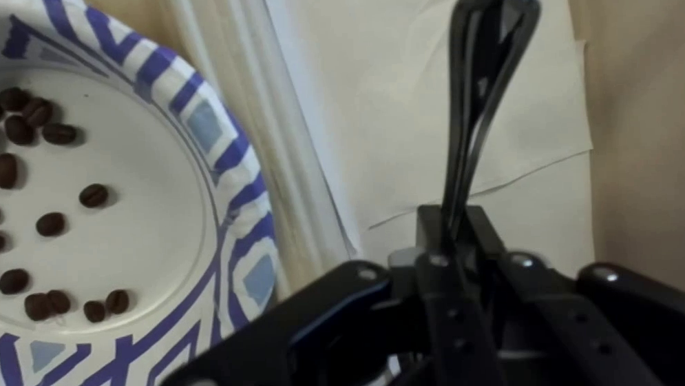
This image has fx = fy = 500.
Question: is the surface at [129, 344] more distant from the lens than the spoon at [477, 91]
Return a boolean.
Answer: true

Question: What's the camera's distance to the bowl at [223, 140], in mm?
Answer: The bowl at [223, 140] sits about 164 mm away.

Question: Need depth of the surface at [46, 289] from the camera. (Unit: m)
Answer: Maybe 0.193 m.

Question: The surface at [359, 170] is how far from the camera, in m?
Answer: That's 0.201 m.

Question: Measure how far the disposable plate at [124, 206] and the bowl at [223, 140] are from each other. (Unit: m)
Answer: 0.052 m

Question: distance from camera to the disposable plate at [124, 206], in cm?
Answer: Estimated at 18.7 cm.

